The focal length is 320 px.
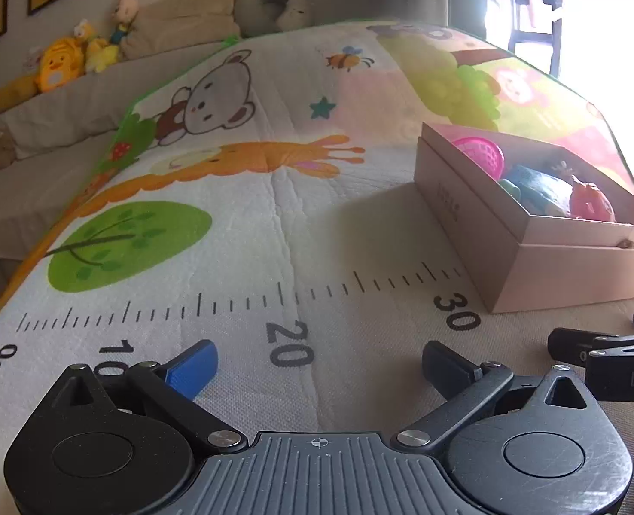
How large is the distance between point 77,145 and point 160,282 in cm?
112.3

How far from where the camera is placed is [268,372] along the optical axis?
14.7cm

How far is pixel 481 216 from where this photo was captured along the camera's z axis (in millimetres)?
184

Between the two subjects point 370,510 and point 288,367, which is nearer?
point 370,510

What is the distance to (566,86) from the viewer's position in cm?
39.6

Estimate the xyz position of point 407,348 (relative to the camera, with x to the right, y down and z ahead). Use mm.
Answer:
(47, 47, 157)

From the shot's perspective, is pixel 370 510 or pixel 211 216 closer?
pixel 370 510

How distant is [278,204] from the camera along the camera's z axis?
0.935 feet

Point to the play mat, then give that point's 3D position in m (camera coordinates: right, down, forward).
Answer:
[240,223], at (-0.062, -0.028, 0.258)

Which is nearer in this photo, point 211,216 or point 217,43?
point 211,216

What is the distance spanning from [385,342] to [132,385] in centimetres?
12.2

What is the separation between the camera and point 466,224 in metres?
0.207

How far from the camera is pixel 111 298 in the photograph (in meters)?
0.185

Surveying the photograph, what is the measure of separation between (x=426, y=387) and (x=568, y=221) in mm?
116

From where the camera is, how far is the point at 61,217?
475mm

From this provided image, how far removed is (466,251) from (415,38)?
489mm

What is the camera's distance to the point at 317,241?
237 mm

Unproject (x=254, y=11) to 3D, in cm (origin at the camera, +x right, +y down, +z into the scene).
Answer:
(-23.1, -91.1, 91.4)
